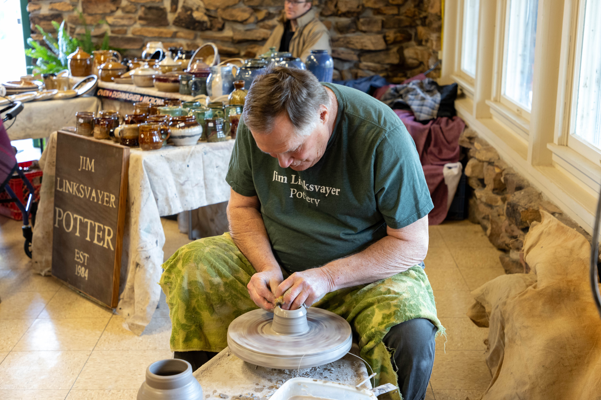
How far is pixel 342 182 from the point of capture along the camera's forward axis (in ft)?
5.14

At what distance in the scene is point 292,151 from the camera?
1463 mm

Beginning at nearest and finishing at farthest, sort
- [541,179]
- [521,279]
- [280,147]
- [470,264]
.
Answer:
1. [280,147]
2. [521,279]
3. [541,179]
4. [470,264]

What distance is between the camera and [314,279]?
4.76 ft

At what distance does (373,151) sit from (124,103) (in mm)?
2738

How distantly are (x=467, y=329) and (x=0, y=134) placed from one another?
233 centimetres

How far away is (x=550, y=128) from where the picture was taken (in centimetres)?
239

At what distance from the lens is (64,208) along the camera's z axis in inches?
108

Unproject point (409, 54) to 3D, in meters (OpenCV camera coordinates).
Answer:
(1.05, -1.40, 5.21)

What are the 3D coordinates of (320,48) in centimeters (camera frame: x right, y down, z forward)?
(17, -133, 474)

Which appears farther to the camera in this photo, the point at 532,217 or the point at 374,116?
the point at 532,217

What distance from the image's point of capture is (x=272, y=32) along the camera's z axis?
210 inches

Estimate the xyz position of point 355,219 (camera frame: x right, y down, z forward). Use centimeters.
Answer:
(16, 6, 159)

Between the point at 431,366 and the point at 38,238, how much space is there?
7.52ft

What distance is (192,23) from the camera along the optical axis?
18.0 ft

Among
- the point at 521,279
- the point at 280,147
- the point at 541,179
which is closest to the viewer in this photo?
the point at 280,147

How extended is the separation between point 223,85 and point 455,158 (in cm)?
171

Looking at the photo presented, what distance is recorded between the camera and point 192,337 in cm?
157

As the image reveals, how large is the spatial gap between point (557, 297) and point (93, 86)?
3.38 meters

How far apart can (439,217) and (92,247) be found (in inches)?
88.4

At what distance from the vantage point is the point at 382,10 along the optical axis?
16.9ft

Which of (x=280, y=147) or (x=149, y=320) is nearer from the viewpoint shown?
(x=280, y=147)
